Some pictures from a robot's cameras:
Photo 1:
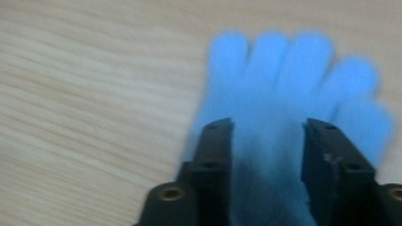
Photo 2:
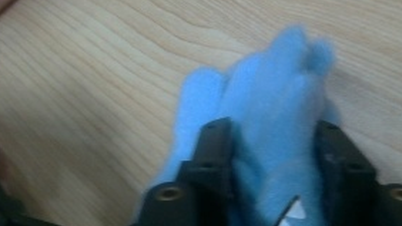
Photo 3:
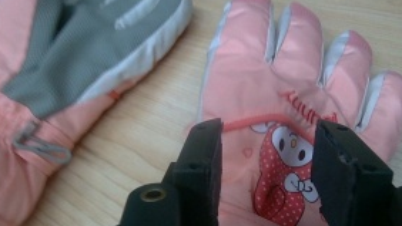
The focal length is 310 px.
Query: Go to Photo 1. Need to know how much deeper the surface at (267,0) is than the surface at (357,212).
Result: By about 102 millimeters.
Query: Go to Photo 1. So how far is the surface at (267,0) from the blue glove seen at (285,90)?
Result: I get 80 millimeters.
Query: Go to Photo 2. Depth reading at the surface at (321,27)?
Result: Roughly 134 millimeters.
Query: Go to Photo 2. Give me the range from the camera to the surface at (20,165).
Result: I'd estimate 153 millimeters.
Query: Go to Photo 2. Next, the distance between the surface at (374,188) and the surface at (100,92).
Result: I'd say 131 millimeters.
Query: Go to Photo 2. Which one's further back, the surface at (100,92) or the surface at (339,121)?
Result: It would be the surface at (100,92).
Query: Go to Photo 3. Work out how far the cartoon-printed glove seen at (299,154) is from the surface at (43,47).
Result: I'd say 160 millimeters.
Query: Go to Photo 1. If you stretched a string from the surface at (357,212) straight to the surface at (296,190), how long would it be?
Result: The distance is about 24 millimeters.
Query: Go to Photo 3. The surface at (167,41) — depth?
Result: The depth is 209 millimeters.
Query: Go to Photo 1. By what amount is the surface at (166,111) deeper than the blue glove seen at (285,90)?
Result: Close to 34 millimeters.
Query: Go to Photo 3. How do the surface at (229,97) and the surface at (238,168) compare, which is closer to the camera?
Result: That would be the surface at (238,168).
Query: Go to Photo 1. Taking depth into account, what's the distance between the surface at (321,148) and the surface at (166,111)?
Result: Roughly 82 millimeters in a straight line.
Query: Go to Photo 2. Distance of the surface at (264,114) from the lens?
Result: The surface at (264,114) sits about 83 millimeters away.
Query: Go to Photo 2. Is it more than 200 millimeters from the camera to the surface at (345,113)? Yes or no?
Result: No.
